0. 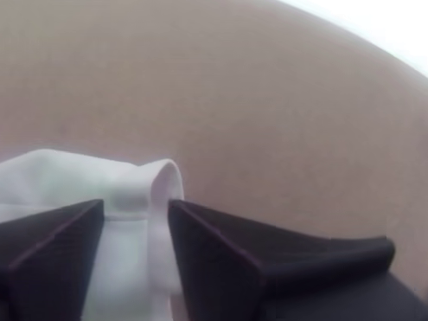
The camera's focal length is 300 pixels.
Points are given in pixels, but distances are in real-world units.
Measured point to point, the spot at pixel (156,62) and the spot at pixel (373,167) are 13 cm apart.
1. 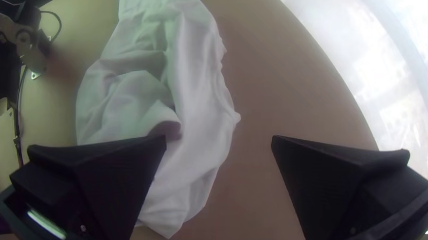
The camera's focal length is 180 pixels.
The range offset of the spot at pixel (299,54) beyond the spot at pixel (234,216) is 12 cm.
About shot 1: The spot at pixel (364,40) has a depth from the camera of 42 cm.
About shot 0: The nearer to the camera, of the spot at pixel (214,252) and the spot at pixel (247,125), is the spot at pixel (214,252).
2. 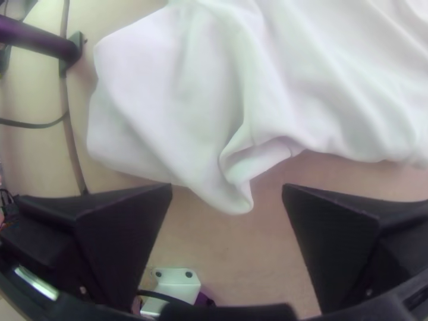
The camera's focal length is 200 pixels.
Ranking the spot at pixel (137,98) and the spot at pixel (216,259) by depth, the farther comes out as the spot at pixel (216,259).
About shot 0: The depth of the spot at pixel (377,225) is 13 cm.
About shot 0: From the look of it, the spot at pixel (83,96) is 14 cm from the camera.
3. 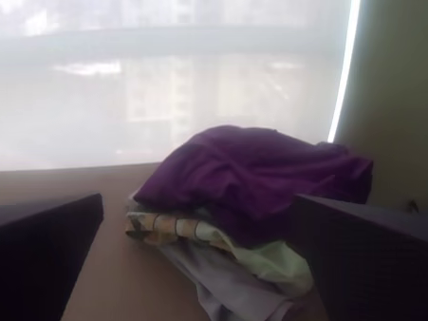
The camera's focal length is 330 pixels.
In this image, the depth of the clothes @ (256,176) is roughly 36 cm.
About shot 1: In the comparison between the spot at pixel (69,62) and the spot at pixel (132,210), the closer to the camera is the spot at pixel (132,210).
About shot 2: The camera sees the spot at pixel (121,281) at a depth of 7 cm.
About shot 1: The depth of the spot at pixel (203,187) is 25 cm.
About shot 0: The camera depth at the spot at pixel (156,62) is 15 cm.
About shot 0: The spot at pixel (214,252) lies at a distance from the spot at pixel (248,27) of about 12 cm.
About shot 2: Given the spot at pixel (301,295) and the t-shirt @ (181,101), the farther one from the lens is the spot at pixel (301,295).
